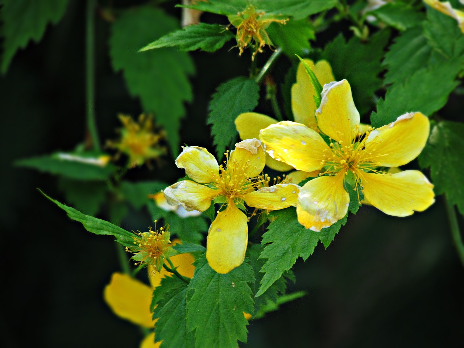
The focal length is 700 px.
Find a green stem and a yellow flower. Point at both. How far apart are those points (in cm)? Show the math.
Green stem: pixel (268, 65), depth ~ 18.4 cm
Yellow flower: pixel (352, 160), depth ~ 16.7 cm
Gap in the image plane ~ 3.2 cm
Depth gap = 18.4 - 16.7 = 1.7 cm
Total distance = sqrt(gap in the image plane**2 + depth gap**2) = sqrt(3.2**2 + 1.7**2) = 3.6 cm
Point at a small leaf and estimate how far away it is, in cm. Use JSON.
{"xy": [195, 38], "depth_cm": 17.0}
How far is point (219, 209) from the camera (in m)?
0.164
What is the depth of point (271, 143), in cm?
15.7
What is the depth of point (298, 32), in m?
0.181
